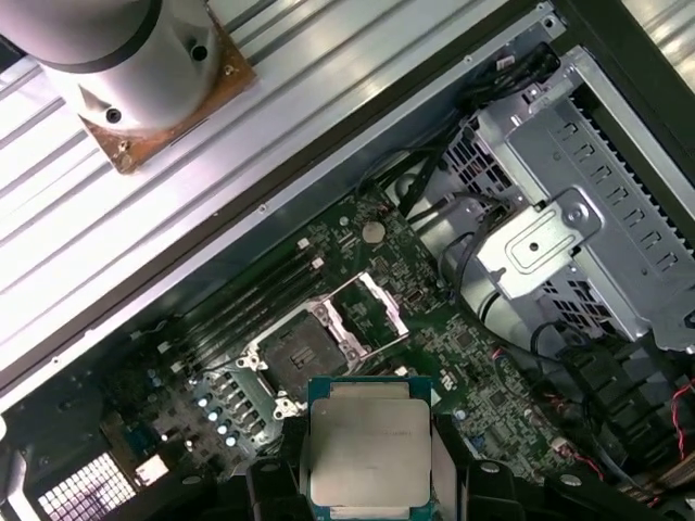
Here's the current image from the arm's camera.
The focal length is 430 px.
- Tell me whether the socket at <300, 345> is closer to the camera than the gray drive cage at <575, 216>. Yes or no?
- No
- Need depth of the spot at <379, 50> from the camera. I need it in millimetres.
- I'd say 411 millimetres.
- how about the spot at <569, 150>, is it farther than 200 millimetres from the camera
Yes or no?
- Yes
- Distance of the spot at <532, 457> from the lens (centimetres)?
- It's roughly 37.1 centimetres from the lens.
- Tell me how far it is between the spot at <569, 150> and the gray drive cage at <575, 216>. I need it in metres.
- Straight line: 0.046 metres.
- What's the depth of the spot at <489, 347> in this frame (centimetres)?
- It's about 37.6 centimetres away.
